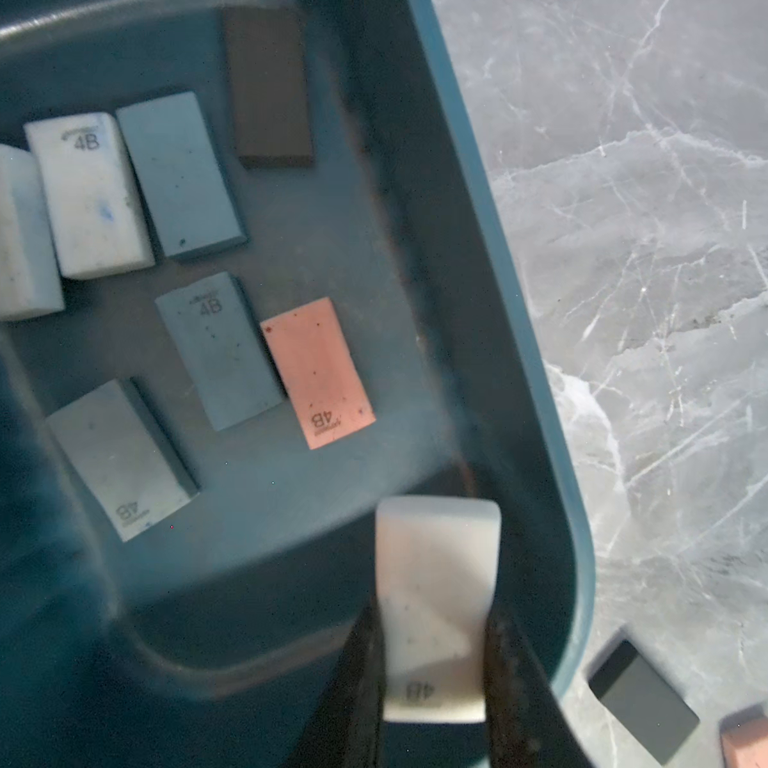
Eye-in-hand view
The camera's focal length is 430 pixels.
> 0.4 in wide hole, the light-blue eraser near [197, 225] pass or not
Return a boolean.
False
